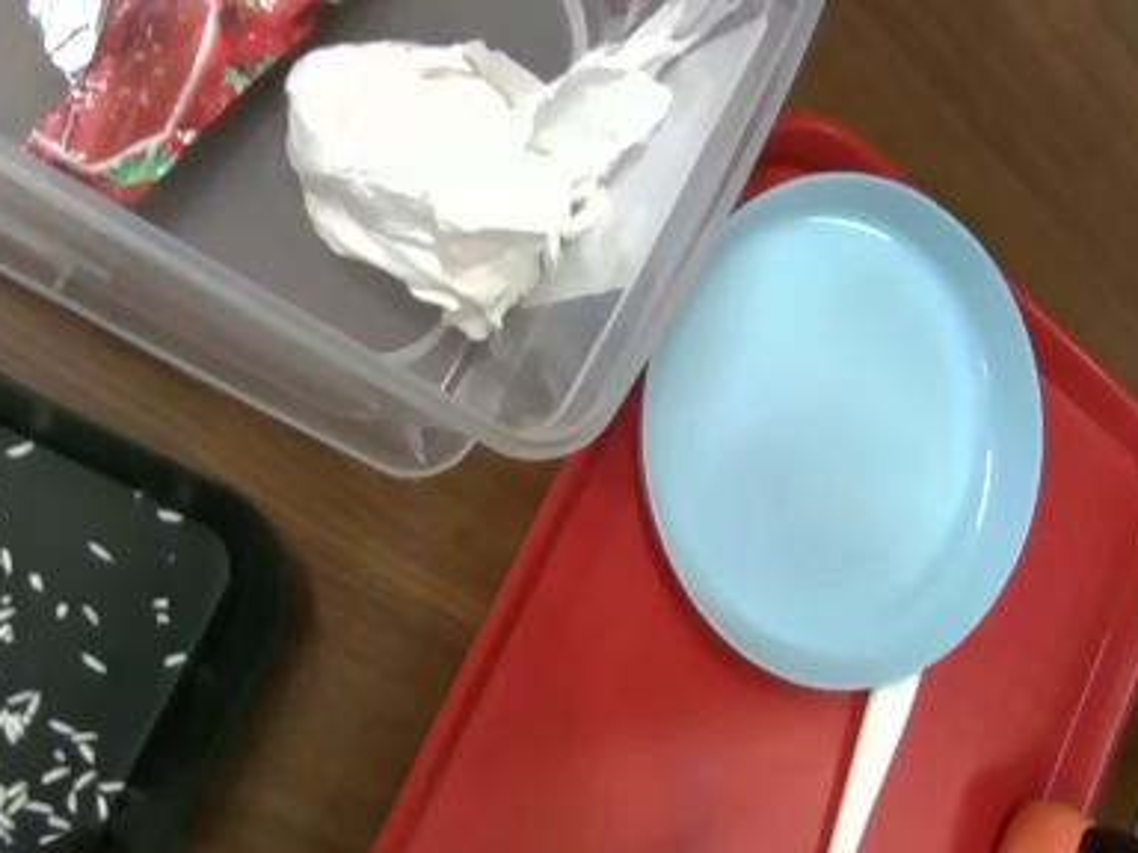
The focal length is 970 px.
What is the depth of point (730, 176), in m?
0.22
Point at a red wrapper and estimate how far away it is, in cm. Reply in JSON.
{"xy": [185, 48], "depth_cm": 24.5}
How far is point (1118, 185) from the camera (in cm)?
43.5
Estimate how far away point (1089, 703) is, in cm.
43.6
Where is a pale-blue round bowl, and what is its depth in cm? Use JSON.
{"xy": [846, 430], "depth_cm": 36.5}
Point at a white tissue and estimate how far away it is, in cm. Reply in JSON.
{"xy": [457, 158], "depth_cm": 24.5}
